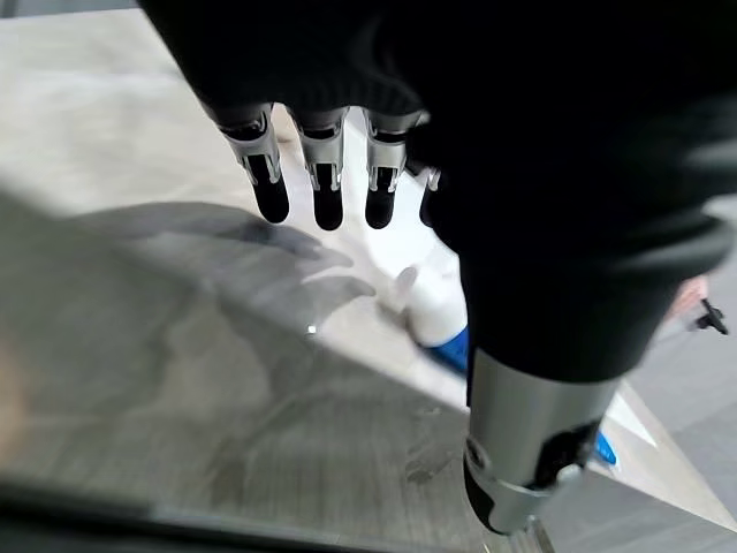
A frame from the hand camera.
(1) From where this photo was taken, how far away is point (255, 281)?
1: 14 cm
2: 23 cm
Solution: 1
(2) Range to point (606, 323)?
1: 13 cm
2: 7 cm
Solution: 2
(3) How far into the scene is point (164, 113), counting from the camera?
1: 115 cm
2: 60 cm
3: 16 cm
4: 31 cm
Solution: 3
